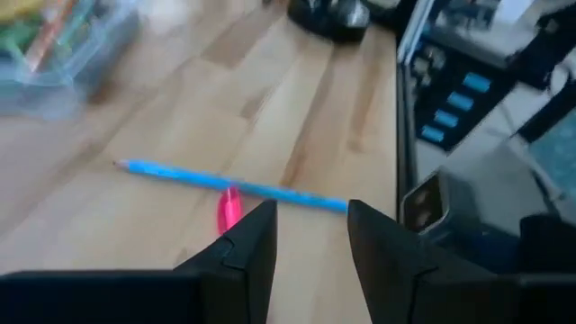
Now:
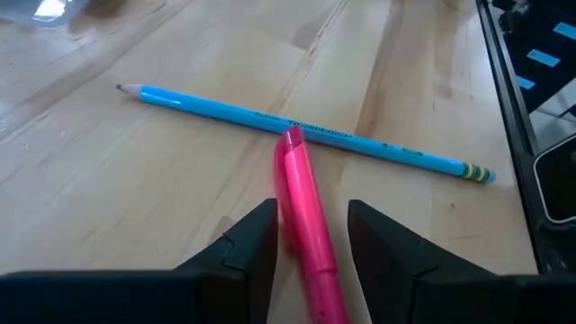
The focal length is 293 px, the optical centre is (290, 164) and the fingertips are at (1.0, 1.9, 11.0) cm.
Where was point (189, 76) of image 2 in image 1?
[161, 148]
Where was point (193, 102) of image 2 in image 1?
[163, 171]
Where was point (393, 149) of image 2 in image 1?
[304, 197]
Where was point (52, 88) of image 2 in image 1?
[67, 166]
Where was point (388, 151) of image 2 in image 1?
[301, 199]
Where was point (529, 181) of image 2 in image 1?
[401, 217]
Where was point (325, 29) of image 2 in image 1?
[264, 103]
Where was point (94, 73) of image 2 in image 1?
[94, 152]
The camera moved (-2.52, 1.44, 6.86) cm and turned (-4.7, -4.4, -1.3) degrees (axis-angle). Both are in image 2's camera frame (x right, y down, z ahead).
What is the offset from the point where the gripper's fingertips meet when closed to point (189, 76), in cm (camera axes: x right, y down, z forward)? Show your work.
Same point in image 1: (161, 148)
Lens distortion: small
Corrected for the turn = (161, 148) rotated by (4.7, 4.4, 1.3) degrees = (187, 122)
Disparity in y = 122 − 76 = 46 px
Pixels from centre = 122 − 164 = -42 px
Depth = (focal length × move down − pixels from centre × move ahead) / disparity = (293 × 1.44 − (-42) × 6.86) / 46 = (421.92 − (-288.12)) / 46 = 710.04 / 46 = 15.4 cm
Right of the camera = (x − centre x) × depth / focal length = (189 − 290) × 15.4 / 293 = -5.3 cm
Down from the camera = (y − centre y) × depth / focal length = (76 − 164) × 15.4 / 293 = -4.6 cm
Offset = (right, down, depth) − fingertips = (-5.3, -4.6, 15.4) − (1.0, 1.9, 11.0) = (-6.3, -6.5, 4.4) cm
Between the fingers? no
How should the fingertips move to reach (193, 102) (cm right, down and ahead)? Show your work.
Same point in image 1: (163, 171)
Lens distortion: small
Corrected for the turn = (163, 171) rotated by (4.7, 4.4, 1.3) degrees = (189, 145)
Disparity in y = 145 − 102 = 43 px
Pixels from centre = 145 − 164 = -19 px
Depth = (focal length × move down − pixels from centre × move ahead) / disparity = (293 × 1.44 − (-19) × 6.86) / 43 = (421.92 − (-130.34)) / 43 = 552.26 / 43 = 12.8 cm
Right of the camera = (x − centre x) × depth / focal length = (193 − 290) × 12.8 / 293 = -4.2 cm
Down from the camera = (y − centre y) × depth / focal length = (102 − 164) × 12.8 / 293 = -2.7 cm
Offset = (right, down, depth) − fingertips = (-4.2, -2.7, 12.8) − (1.0, 1.9, 11.0) = (-5.2, -4.6, 1.8) cm
Between the fingers? no
